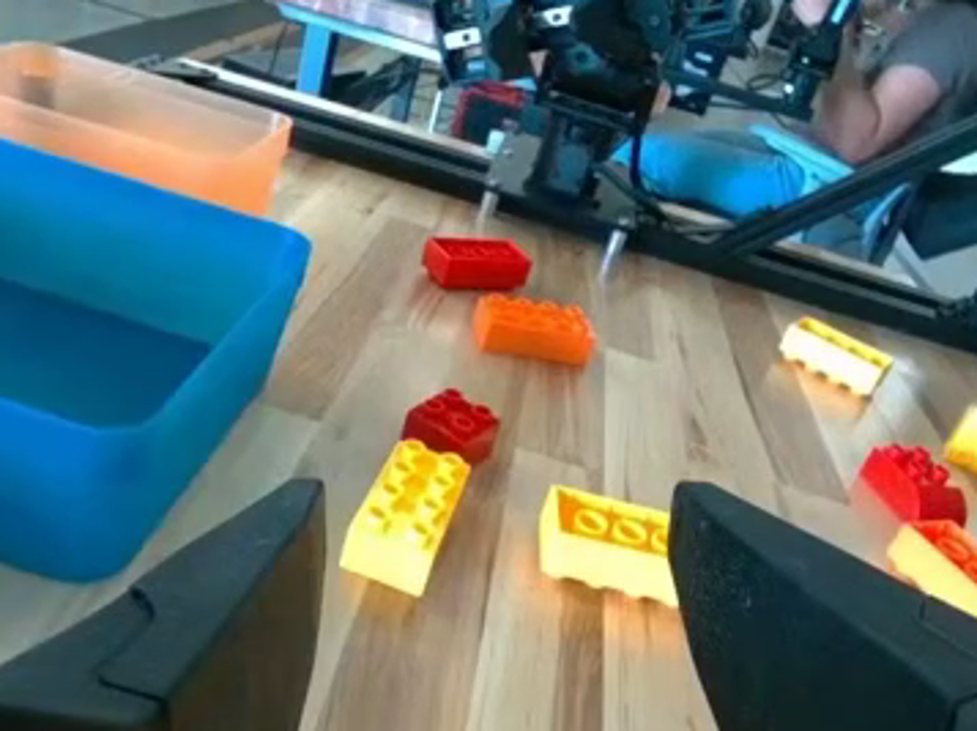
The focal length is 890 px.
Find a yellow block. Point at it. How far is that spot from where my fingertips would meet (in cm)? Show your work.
Where the fingertips would meet: at (515, 527), depth ≈ 11.0 cm
Yellow block: at (606, 543), depth ≈ 33.3 cm
Forward = object depth - fingertip depth = 33.3 - 11.0 = 22.3 cm
Right of the fingertips ≈ 5.5 cm
Down from the fingertips ≈ 4.5 cm
Total distance = √(forward² + right² + down²) = √(22.3² + 5.5² + 4.5²) = 23.4 cm
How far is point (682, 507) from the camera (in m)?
0.10
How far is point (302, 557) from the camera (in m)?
0.09
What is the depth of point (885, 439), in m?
0.53
